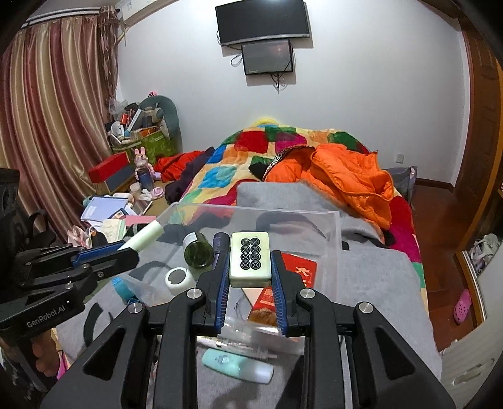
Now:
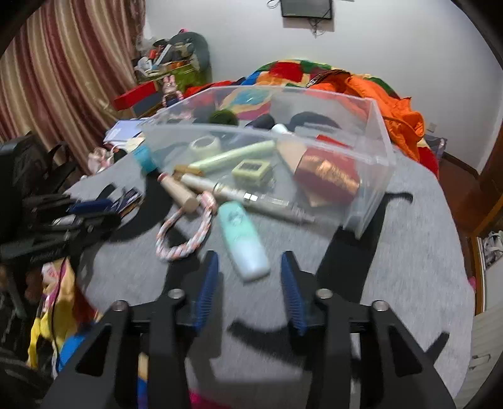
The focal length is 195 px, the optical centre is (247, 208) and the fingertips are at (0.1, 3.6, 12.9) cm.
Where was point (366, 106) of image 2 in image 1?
[329, 220]
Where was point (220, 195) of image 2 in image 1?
[197, 341]
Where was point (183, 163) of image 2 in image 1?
[161, 297]
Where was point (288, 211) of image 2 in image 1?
[254, 353]
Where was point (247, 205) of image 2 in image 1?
[221, 349]
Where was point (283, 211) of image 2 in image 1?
[250, 353]
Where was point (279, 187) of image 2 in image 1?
[244, 330]
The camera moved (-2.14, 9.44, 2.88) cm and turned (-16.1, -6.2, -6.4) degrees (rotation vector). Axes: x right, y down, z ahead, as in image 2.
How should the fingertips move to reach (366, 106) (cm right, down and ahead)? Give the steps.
In image 1: (329, 220)
Lens distortion: too large to triangulate
Depth ≈ 18.9 cm
Right of the camera ≈ 15.2 cm
Down from the camera ≈ -13.1 cm
Offset = (right, down, depth) - fingertips = (15.2, -13.1, 18.9) - (0.1, 3.6, 12.9) = (15.1, -16.7, 6.0) cm
Would closing now pinch that exact spot? no
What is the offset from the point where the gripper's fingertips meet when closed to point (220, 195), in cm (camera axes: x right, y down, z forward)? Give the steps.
In image 1: (197, 341)
Lens distortion: too large to triangulate
Depth ≈ 17.3 cm
Right of the camera = (x - centre x) · depth / focal length = (220 - 247) · 17.3 / 195 = -2.4 cm
Down from the camera = (y - centre y) · depth / focal length = (195 - 208) · 17.3 / 195 = -1.2 cm
Offset = (right, down, depth) - fingertips = (-2.4, -1.2, 17.3) - (0.1, 3.6, 12.9) = (-2.5, -4.8, 4.4) cm
Would closing now pinch that exact spot? no
